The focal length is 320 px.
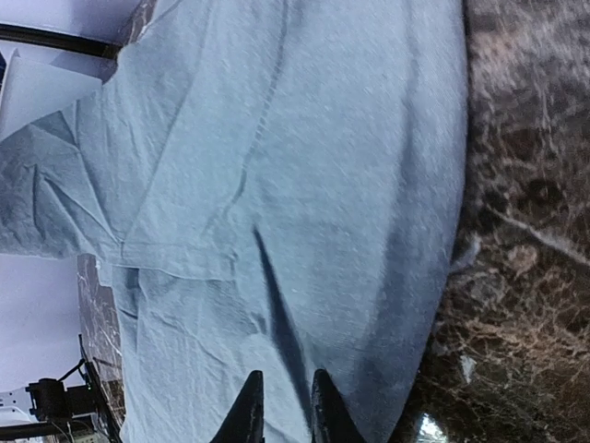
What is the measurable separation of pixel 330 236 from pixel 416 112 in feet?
0.173

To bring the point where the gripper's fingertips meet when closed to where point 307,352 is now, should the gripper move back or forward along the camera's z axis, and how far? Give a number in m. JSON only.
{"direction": "forward", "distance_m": 0.025}

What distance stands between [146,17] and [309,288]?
41.1cm

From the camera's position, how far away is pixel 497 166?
75 mm

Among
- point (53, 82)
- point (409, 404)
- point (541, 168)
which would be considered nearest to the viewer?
point (541, 168)

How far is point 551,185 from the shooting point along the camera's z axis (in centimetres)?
6.4

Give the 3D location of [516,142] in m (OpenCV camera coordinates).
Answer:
(0.065, -0.022, 0.071)

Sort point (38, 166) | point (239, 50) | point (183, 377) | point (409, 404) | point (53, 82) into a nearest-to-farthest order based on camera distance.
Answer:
point (409, 404) < point (239, 50) < point (183, 377) < point (38, 166) < point (53, 82)

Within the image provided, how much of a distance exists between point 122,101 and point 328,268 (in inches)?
8.38

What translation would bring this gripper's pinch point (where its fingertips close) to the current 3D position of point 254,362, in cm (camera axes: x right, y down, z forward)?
(-1.6, 1.5, 4.7)

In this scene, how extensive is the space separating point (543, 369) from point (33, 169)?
0.371 m

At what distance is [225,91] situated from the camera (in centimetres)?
15.5

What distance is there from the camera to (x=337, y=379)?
0.106 m

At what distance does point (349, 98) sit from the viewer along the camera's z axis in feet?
0.352

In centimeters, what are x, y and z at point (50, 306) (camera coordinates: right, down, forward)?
(-58.6, 21.0, 61.2)

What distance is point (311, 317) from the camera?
0.118 meters

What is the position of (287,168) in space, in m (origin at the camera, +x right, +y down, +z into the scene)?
(0.000, -0.022, 0.128)

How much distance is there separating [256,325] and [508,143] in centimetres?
12.3

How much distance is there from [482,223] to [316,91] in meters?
0.079

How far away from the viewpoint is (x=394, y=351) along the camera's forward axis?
0.310 feet

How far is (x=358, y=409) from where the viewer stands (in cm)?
9.9

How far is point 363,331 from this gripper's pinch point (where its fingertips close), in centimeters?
3.1

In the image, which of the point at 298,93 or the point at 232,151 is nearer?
the point at 298,93

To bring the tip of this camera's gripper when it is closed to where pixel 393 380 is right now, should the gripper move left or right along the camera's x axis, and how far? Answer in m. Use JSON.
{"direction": "right", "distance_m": 0.036}

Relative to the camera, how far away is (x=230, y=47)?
14.8 cm

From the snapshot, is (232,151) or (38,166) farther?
(38,166)

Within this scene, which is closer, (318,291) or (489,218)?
(489,218)
